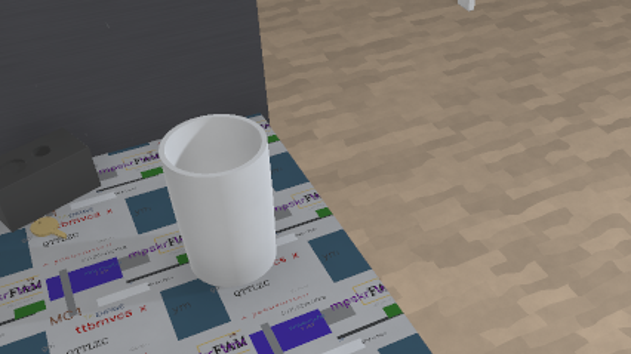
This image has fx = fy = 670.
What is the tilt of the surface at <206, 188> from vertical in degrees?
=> 0
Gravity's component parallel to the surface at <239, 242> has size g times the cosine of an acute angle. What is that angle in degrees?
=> 2
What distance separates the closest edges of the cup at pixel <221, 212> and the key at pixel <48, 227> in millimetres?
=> 132
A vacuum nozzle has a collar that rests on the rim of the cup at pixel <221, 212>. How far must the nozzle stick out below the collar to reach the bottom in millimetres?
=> 131
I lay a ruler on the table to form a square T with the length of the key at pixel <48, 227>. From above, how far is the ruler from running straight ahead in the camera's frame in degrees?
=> 34
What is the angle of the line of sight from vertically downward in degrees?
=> 51
